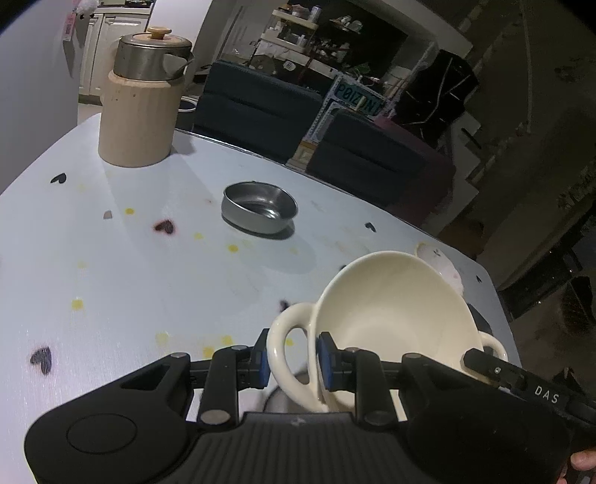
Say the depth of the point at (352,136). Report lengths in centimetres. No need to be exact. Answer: 86
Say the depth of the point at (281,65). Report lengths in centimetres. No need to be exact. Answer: 162
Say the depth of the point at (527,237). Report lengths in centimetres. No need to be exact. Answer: 216
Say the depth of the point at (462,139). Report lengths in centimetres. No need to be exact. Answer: 180
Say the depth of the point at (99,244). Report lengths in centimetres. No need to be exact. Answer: 30
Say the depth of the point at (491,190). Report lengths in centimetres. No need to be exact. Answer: 229
